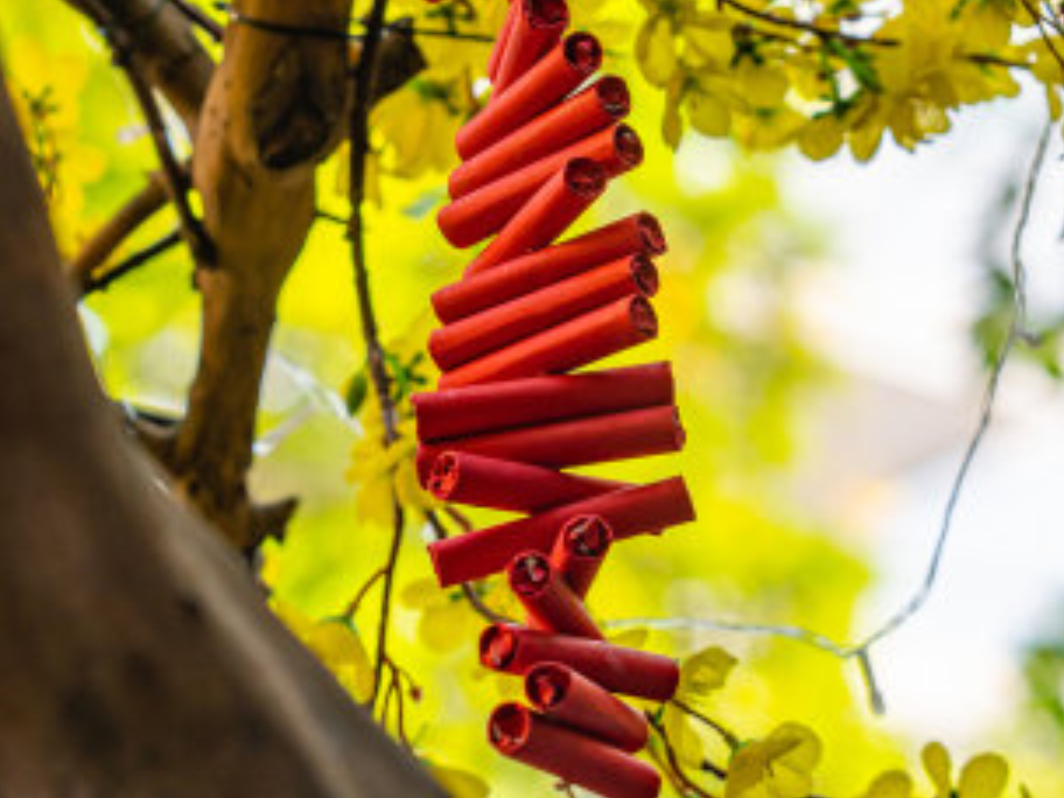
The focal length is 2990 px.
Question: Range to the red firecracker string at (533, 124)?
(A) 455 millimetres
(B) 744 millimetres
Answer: B

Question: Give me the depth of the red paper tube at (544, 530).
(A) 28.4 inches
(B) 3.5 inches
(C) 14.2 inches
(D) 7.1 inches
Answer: A

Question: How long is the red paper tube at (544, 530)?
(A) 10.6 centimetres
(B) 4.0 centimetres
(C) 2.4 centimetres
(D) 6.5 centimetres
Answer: D

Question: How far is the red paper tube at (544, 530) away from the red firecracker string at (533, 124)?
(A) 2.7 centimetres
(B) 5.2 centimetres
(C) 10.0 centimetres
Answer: C

